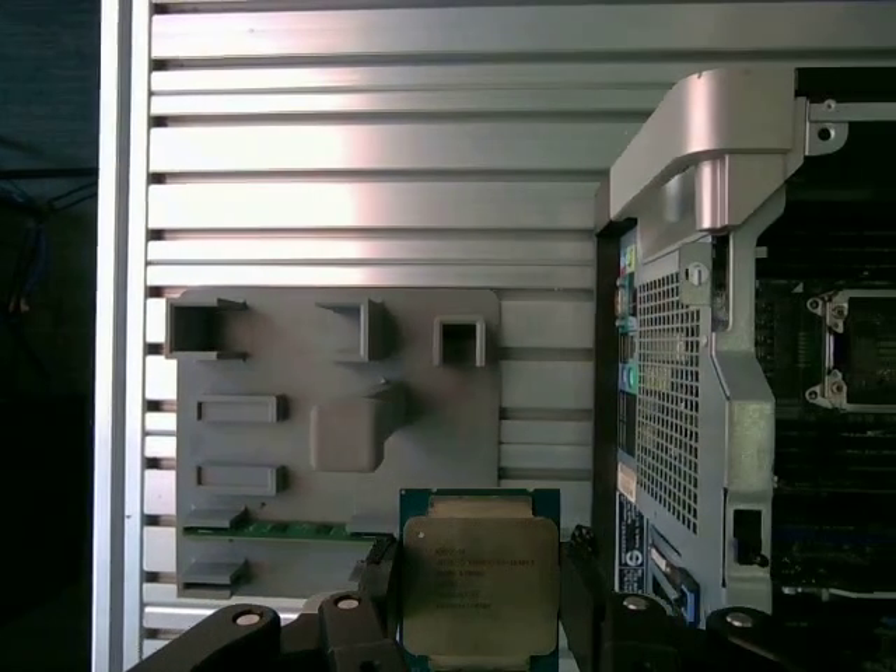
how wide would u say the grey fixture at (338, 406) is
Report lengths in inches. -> 8.5 inches
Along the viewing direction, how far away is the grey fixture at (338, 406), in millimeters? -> 230 millimeters
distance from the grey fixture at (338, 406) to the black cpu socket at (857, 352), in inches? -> 12.4 inches
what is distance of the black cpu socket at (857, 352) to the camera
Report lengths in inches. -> 13.2 inches
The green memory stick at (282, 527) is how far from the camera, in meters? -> 0.360 meters
